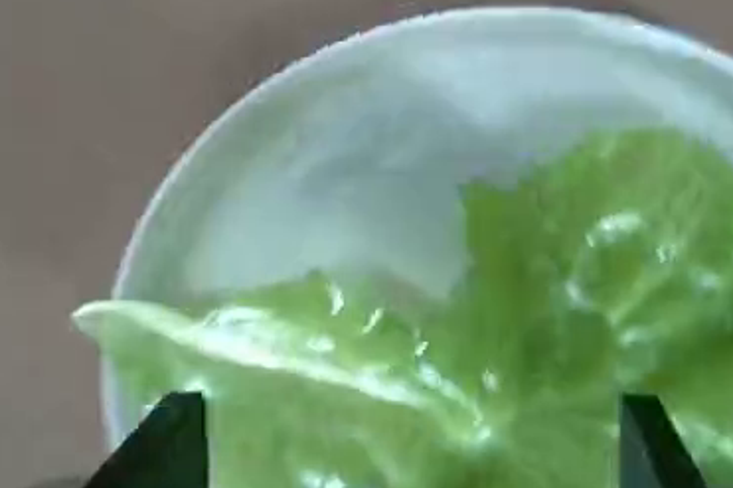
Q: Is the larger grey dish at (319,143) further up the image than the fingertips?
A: Yes.
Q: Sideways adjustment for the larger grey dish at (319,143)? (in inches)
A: Estimate: 0.9 inches left.
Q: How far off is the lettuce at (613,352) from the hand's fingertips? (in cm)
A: It's 4.5 centimeters.
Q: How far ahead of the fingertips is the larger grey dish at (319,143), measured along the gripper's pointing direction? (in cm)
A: It's 2.1 centimeters.
